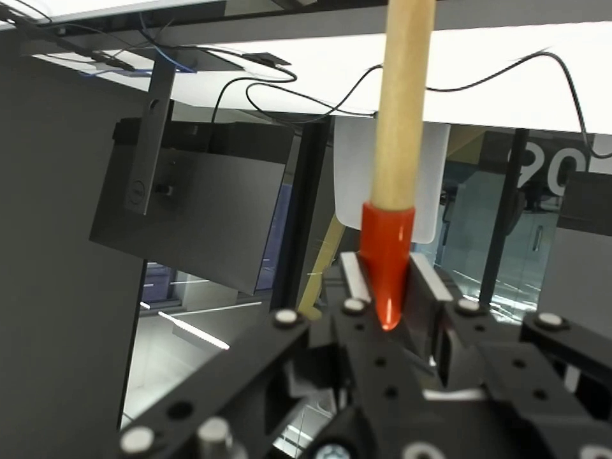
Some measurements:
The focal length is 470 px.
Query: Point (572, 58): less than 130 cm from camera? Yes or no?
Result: Yes
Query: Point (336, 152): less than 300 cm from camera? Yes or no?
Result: Yes
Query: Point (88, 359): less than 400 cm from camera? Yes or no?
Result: Yes
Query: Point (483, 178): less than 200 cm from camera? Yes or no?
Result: No
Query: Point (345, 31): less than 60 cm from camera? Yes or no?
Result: No
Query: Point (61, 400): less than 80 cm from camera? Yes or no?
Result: No
